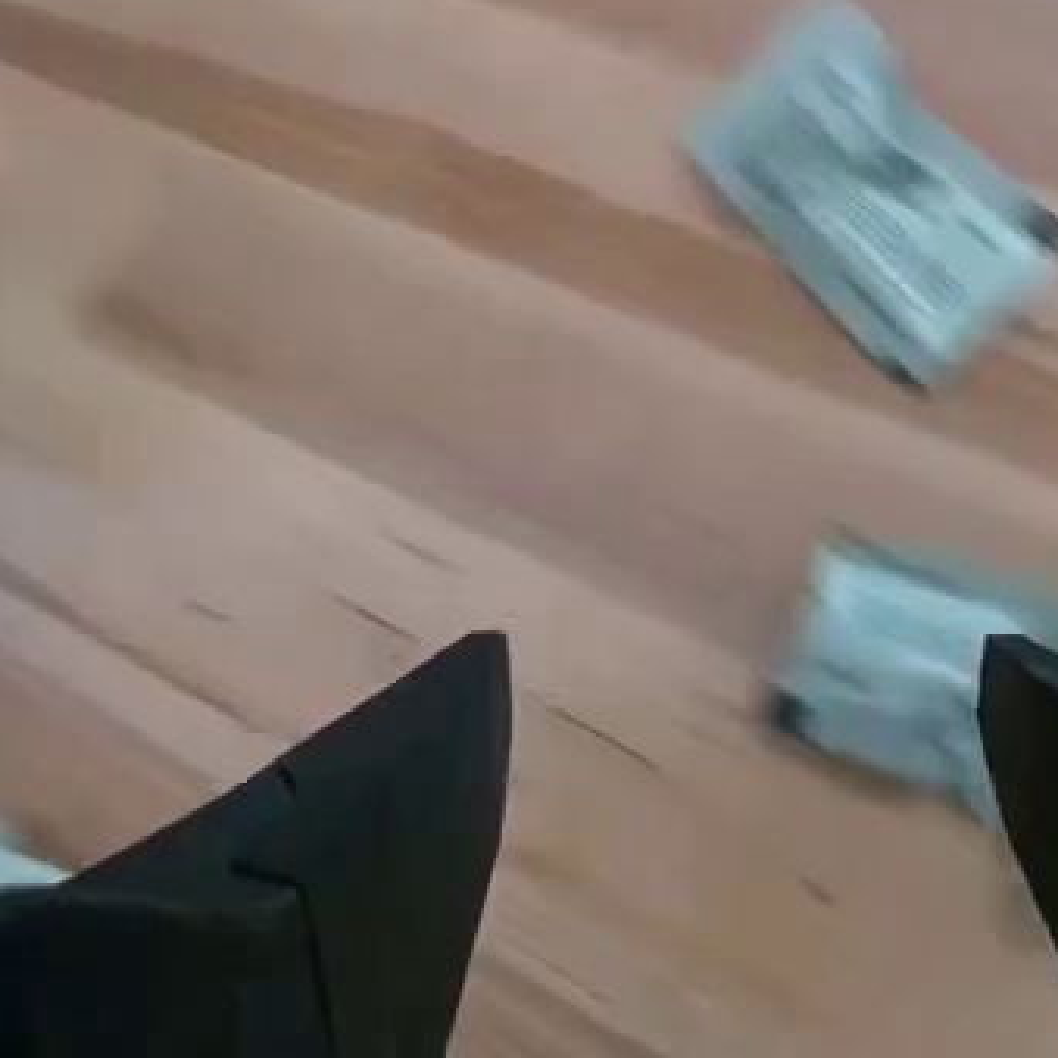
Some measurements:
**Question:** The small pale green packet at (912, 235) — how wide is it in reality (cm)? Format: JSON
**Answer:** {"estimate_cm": 3.4}

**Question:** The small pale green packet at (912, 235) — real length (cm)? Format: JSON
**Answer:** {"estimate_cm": 6.2}

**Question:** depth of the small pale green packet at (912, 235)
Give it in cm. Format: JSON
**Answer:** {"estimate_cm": 16.1}

